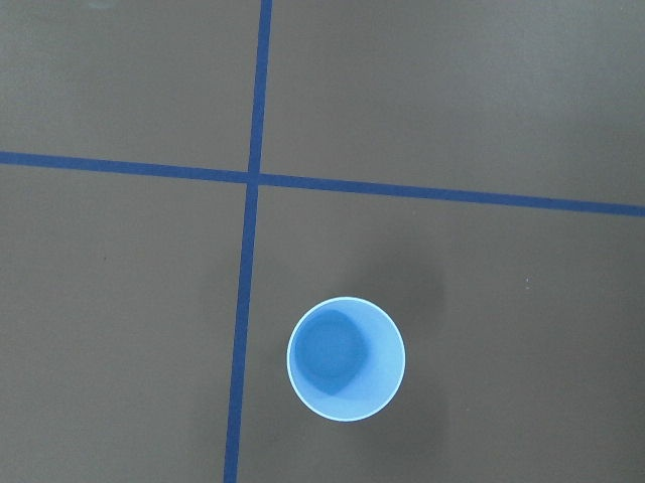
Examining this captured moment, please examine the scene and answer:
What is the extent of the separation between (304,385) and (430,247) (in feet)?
0.531

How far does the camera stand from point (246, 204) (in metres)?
0.397

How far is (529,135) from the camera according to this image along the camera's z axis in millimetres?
436

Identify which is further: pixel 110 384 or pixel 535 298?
pixel 535 298

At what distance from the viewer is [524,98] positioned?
44.1 centimetres

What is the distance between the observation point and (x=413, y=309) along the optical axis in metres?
0.401

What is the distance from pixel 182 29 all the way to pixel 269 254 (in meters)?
0.214

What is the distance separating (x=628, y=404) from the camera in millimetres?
410

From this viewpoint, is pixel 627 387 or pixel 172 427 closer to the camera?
pixel 172 427

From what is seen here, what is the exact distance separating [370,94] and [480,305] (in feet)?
0.697

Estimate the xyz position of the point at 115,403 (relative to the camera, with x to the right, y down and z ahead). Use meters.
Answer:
(-0.161, 0.124, 0.363)

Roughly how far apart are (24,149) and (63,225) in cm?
7.3

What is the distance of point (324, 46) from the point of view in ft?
1.395

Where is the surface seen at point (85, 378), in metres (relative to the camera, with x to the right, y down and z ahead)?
(-0.185, 0.106, 0.363)

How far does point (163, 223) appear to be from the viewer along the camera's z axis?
0.387 m

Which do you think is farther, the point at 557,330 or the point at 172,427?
the point at 557,330

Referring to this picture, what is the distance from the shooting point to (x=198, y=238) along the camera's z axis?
38.9cm

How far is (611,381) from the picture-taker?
1.349 feet

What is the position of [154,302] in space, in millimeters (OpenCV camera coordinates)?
(-135, 48, 377)

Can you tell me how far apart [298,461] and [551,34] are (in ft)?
1.496

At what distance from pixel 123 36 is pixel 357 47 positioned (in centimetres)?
20.6
